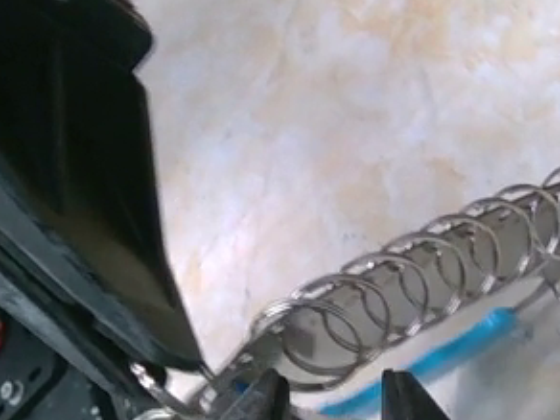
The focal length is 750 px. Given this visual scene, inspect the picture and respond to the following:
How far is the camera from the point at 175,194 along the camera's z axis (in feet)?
1.392

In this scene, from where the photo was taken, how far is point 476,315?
0.903 ft

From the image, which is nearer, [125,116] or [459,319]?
[125,116]

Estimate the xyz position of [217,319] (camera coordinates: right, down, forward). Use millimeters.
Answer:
(-30, 53, 367)

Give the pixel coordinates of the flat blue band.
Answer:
(426,359)

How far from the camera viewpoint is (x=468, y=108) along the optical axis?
31.4cm

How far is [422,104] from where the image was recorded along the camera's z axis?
331mm

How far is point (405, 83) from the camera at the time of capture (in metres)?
0.342

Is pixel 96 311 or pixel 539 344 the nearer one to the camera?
pixel 96 311

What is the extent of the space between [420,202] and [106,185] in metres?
0.174

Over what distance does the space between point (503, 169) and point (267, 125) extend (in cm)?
14.1

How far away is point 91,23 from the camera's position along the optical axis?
0.175 metres

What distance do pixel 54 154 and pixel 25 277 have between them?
0.027 meters

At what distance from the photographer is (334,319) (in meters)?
0.158

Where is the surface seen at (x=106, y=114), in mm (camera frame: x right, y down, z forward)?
(-39, -21, 177)

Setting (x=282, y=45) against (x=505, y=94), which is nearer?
(x=505, y=94)

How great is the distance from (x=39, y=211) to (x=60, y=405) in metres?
0.315

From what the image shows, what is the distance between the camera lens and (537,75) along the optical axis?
296mm
